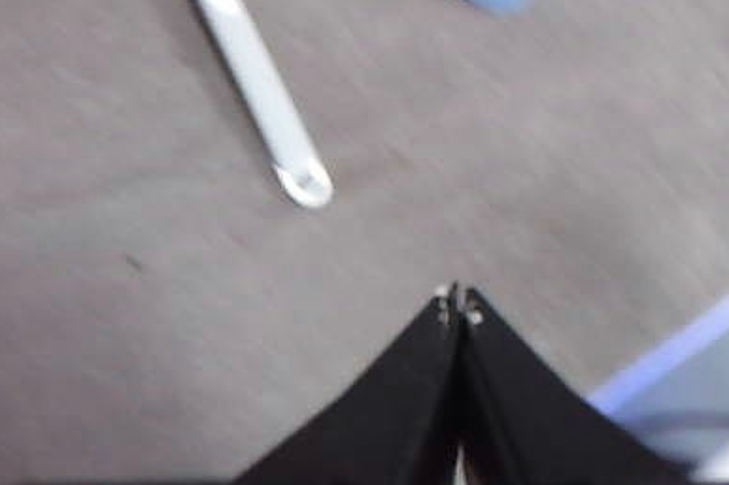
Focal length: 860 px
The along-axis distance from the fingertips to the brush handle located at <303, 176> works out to 25.1 cm.
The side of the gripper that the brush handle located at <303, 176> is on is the left.
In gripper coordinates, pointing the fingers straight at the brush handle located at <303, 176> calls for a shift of 7.2 cm to the left and 8.1 cm down.
